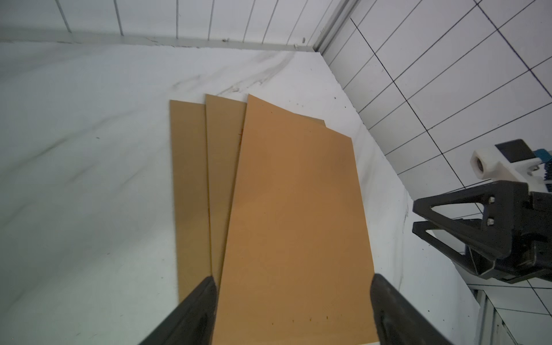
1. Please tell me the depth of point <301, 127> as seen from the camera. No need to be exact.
Looks like 37 centimetres.
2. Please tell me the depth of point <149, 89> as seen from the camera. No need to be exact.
Looks like 26 centimetres.
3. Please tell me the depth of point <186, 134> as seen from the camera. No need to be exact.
Looks like 26 centimetres.
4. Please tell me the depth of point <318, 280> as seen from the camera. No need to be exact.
Looks like 27 centimetres.
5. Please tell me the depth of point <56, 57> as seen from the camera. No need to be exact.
Looks like 22 centimetres.
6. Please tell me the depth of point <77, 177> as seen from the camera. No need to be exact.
Looks like 19 centimetres.
